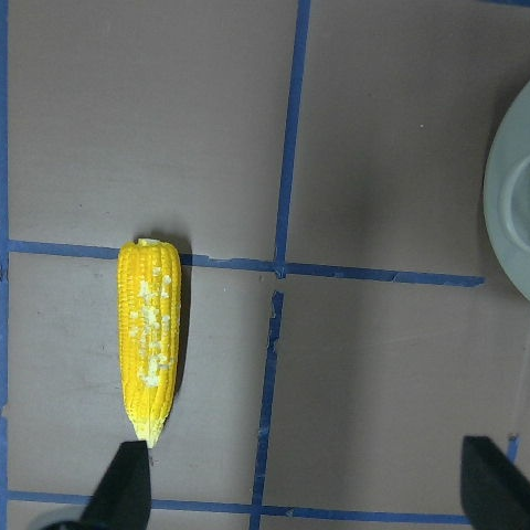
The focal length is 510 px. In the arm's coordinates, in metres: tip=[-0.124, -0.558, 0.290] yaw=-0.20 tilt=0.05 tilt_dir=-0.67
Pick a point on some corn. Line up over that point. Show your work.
Corn: at (149, 262)
Going straight down, the gripper lands at: (263, 287)
Offset right in the picture ~ -0.090 m
Offset up in the picture ~ 0.031 m
Picture right, in the arm's axes = (cos(yaw), sin(yaw)) = (cos(-0.20), sin(-0.20)) = (0.980, -0.199)
Picture up, in the arm's axes = (-sin(yaw), cos(yaw)) = (0.199, 0.980)
Move = offset right * picture right + offset up * picture up = -0.090 * (0.980, -0.199) + 0.031 * (0.199, 0.980) = (-0.082, 0.048) m
New position = tip + move = (-0.124, -0.558) + (-0.082, 0.048) = (-0.206, -0.510) m
Length of the move = sqrt((-0.082)**2 + 0.048**2) = 0.095 m
Lined up before moving (within 0.02 m)? 0.095 >= 0.02, so no
